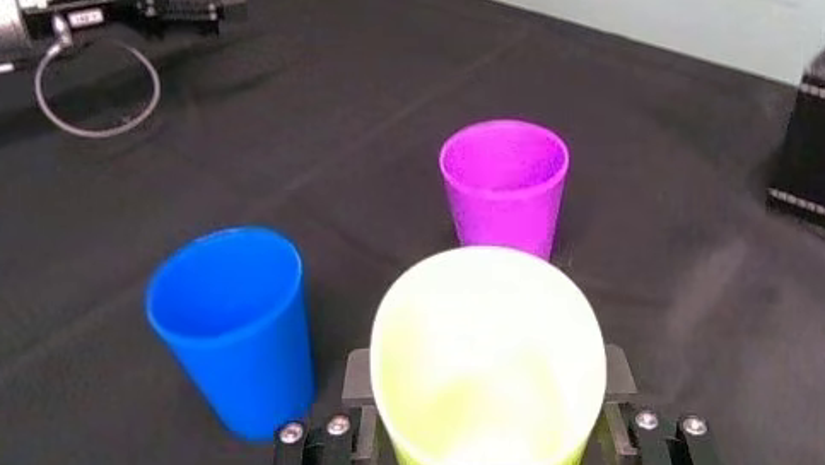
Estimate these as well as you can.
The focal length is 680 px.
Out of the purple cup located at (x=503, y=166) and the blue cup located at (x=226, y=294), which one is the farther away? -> The purple cup
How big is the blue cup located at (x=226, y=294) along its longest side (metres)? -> 0.093 metres
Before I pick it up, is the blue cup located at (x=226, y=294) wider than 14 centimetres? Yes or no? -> No
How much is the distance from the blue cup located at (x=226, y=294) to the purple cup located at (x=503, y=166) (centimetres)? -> 15.9 centimetres
